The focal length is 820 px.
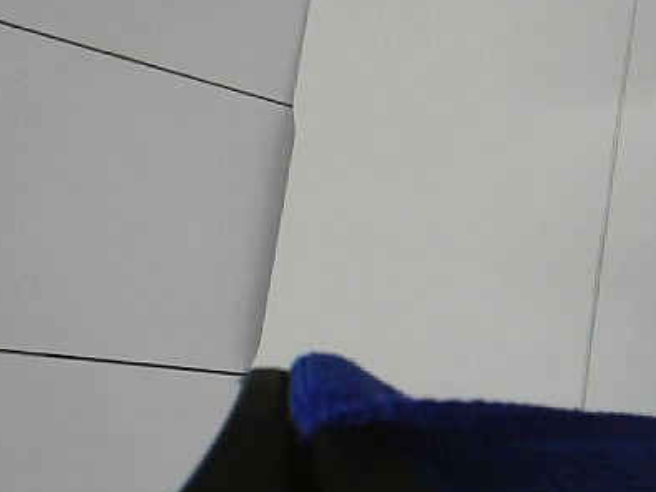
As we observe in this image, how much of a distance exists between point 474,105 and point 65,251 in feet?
1.929

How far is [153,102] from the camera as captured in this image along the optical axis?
3.774 feet

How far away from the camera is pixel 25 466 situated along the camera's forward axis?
109.7 centimetres

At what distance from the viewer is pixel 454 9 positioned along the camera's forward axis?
91.9cm

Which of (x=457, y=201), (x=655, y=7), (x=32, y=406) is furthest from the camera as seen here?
(x=32, y=406)

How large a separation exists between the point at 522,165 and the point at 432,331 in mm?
197

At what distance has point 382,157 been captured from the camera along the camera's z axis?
99.8cm

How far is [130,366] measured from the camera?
1162 millimetres

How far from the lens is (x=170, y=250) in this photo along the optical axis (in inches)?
46.36

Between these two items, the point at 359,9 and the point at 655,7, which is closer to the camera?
the point at 655,7

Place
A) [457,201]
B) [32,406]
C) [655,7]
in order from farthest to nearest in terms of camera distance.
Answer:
[32,406], [457,201], [655,7]

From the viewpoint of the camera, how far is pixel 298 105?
4.005ft

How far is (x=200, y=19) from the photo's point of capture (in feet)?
3.833

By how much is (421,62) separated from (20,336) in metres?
0.632

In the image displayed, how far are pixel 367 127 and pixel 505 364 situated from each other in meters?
0.392

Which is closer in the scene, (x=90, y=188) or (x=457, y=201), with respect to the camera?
(x=457, y=201)

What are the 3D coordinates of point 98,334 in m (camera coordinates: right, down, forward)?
(-0.320, 0.124, 1.137)

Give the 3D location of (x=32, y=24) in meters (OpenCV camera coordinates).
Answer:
(-0.390, -0.292, 1.058)

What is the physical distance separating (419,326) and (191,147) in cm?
48.0

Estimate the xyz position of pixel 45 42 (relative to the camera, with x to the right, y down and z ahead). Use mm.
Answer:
(-375, -271, 1068)

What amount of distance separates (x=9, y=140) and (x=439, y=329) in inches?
24.20

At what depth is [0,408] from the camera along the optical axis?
1080 millimetres

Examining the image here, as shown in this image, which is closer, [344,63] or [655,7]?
[655,7]
